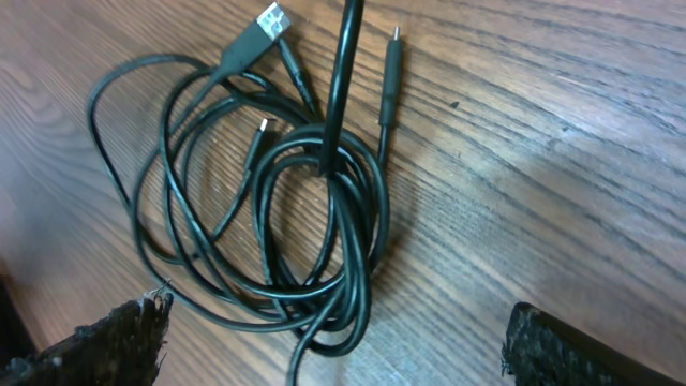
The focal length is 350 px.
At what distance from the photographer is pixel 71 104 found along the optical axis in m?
0.299

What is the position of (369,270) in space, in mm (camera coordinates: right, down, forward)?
(11, 30, 131)

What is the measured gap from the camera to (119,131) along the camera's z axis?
260mm

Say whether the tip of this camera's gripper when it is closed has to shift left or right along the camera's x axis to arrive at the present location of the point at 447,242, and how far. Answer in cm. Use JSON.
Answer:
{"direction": "right", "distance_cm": 4.3}

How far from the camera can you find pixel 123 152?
25.6 cm

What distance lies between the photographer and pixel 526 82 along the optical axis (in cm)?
12.6

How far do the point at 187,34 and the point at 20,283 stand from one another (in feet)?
1.033

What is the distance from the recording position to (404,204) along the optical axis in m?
0.148

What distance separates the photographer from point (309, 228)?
17.2 cm

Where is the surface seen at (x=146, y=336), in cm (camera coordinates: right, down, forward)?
(-4.7, 3.5, 8.3)

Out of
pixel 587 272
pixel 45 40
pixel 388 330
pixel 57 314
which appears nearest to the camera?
pixel 587 272

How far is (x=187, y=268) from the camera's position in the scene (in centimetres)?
20.2

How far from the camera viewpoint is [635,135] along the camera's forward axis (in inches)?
4.35

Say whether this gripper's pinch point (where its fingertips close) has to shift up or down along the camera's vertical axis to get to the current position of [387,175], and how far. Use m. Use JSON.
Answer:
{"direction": "up", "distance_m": 0.042}

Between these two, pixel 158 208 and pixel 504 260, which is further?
pixel 158 208

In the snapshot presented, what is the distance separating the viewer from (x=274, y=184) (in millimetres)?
165

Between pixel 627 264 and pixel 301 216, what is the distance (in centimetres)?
12.9

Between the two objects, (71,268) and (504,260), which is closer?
(504,260)

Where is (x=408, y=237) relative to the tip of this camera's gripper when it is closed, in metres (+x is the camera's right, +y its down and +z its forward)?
(0.029, -0.015, 0.052)

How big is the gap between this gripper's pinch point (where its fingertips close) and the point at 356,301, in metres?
0.039

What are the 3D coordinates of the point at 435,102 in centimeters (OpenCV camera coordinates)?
(3.9, -3.6, 14.2)

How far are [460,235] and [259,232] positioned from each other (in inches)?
3.60

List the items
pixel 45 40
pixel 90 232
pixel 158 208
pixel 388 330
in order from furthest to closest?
pixel 45 40, pixel 90 232, pixel 158 208, pixel 388 330

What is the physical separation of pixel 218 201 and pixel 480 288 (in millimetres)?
148

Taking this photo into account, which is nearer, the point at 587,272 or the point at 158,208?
the point at 587,272

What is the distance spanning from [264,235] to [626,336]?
143 millimetres
